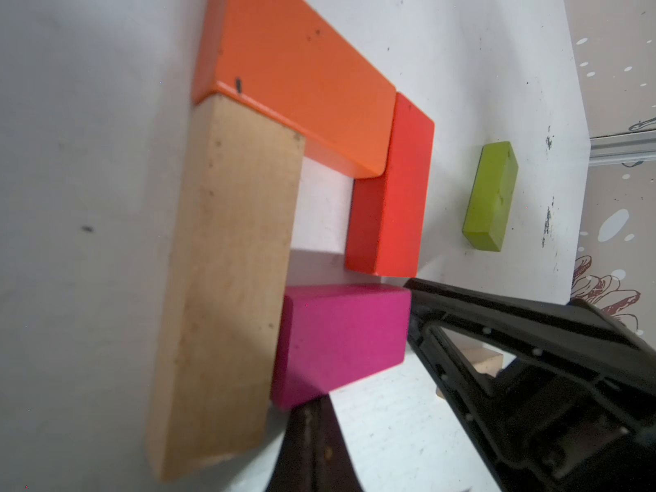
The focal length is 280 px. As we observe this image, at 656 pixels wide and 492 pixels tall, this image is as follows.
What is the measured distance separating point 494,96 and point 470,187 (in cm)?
7.0

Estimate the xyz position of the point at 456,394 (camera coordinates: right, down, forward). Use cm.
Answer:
(5.2, 5.7, 11.9)

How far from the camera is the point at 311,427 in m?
0.076

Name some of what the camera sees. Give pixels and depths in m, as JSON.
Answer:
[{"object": "orange block", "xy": [301, 81], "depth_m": 0.068}, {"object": "red block", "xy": [390, 192], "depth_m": 0.097}, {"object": "magenta block", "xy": [343, 340], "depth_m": 0.088}, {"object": "tan stem block", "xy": [224, 277], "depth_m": 0.059}, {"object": "lime-green block", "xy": [490, 196], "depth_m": 0.178}]

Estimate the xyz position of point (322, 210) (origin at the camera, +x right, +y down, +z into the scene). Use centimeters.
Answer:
(-0.2, -1.2, 9.6)

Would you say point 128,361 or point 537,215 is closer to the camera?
point 128,361

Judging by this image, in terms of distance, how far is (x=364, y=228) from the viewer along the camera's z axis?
9.9 cm

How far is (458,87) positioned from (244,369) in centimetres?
17.4

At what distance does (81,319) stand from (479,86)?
222mm

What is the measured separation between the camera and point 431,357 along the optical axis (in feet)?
0.399

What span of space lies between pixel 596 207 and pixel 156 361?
0.798m

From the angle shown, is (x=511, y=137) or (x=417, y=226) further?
(x=511, y=137)

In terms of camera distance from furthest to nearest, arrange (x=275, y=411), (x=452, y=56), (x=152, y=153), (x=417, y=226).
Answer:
(x=452, y=56)
(x=417, y=226)
(x=275, y=411)
(x=152, y=153)

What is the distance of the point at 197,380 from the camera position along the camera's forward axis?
0.188 feet

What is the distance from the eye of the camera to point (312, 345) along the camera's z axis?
8.0 cm

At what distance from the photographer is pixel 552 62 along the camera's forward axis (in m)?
0.308

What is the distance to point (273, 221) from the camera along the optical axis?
0.067m

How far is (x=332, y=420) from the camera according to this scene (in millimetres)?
79
